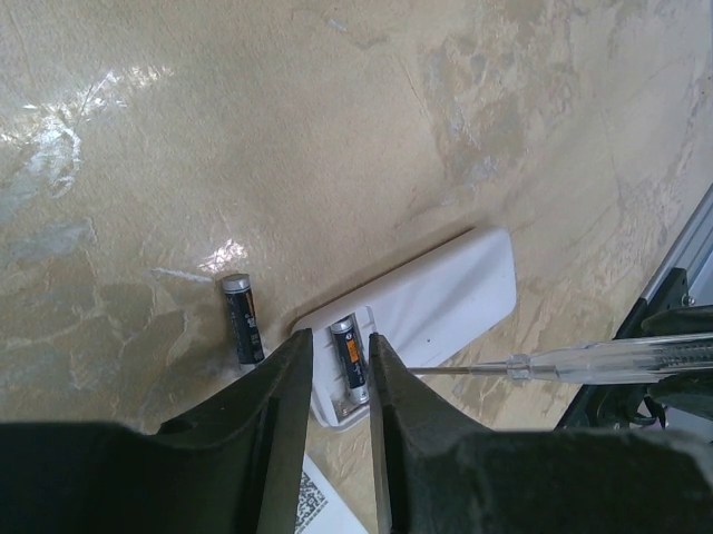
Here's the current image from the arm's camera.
To bring the tool in line with the QR label at (x=310, y=503), nudge it left.
Relative to the end effector, the screwdriver at (x=644, y=361) falls on the right.
Along the tool axis, the dark battery at (x=342, y=328) sits beyond the tool tip by 2.3 centimeters.
